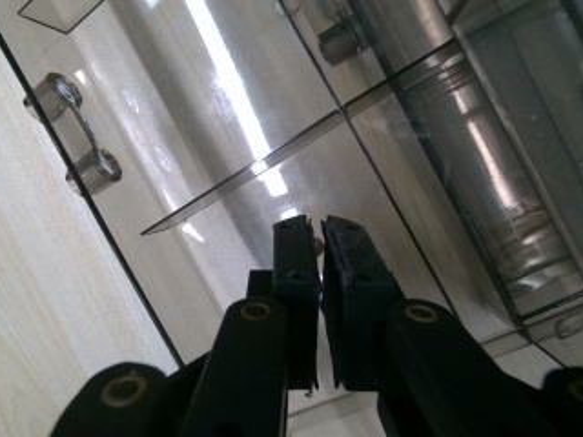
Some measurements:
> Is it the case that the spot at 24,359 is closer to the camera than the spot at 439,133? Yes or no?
No.
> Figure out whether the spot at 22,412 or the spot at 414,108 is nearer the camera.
Looks like the spot at 414,108.
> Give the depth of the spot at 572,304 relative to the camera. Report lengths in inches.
5.5 inches or so.
